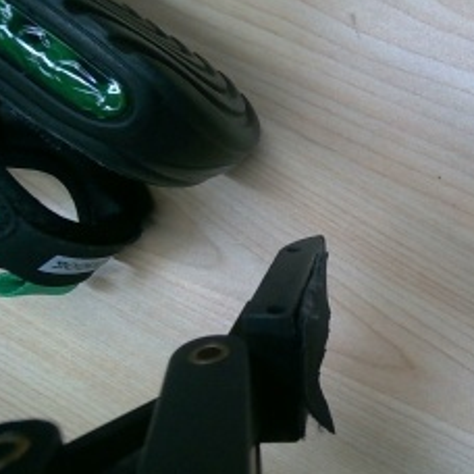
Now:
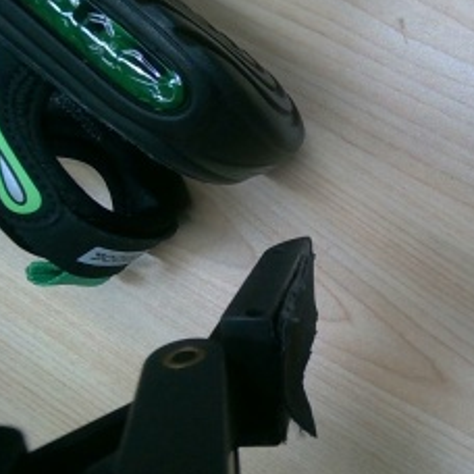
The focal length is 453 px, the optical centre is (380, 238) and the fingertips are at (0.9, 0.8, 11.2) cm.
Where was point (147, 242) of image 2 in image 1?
[110, 248]
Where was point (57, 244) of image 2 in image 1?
[15, 255]
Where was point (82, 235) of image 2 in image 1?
[40, 245]
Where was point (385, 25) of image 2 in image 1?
[337, 21]
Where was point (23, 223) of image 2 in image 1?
out of view
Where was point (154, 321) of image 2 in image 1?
[126, 325]
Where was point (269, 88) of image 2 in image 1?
[217, 90]
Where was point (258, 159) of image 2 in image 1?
[212, 160]
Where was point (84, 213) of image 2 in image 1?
[39, 222]
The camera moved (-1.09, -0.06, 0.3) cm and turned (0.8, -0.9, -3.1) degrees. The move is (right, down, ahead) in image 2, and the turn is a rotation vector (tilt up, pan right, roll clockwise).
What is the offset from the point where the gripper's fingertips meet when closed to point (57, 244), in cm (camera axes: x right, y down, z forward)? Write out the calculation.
Same point in image 1: (15, 255)
Lens distortion: small
Corrected for the turn = (15, 255) rotated by (-0.8, 0.9, 3.1) degrees = (26, 242)
Shift in x = 26 - 57 = -31 px
Pixels from centre = 26 - 380 = -354 px
Depth = (focal length * move right - pixels from centre * move ahead) / shift = (453 * (-1.09) - (-354) * 0.3) / (-31) = (-493.77 - (-106.2)) / (-31) = -387.57 / (-31) = 12.5 cm
Right of the camera = (x - centre x) * depth / focal length = (57 - 380) * 12.5 / 453 = -8.9 cm
Down from the camera = (y - centre y) * depth / focal length = (244 - 238) * 12.5 / 453 = 0.2 cm
From the fingertips = (right, down, depth) - fingertips = (-8.9, 0.2, 12.5) - (0.9, 0.8, 11.2) = (-9.8, -0.6, 1.3) cm
If I closed now, would that point be between the fingertips? no
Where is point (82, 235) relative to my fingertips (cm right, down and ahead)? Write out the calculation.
Same point in image 1: (40, 245)
Lens distortion: small
Corrected for the turn = (40, 245) rotated by (-0.8, 0.9, 3.1) degrees = (51, 233)
Shift in x = 51 - 82 = -31 px
Pixels from centre = 51 - 380 = -329 px
Depth = (focal length * move right - pixels from centre * move ahead) / shift = (453 * (-1.09) - (-329) * 0.3) / (-31) = (-493.77 - (-98.7)) / (-31) = -395.07 / (-31) = 12.7 cm
Right of the camera = (x - centre x) * depth / focal length = (82 - 380) * 12.7 / 453 = -8.4 cm
Down from the camera = (y - centre y) * depth / focal length = (235 - 238) * 12.7 / 453 = -0.1 cm
From the fingertips = (right, down, depth) - fingertips = (-8.4, -0.1, 12.7) - (0.9, 0.8, 11.2) = (-9.3, -0.9, 1.5) cm
If I closed now, would that point be between the fingertips? no
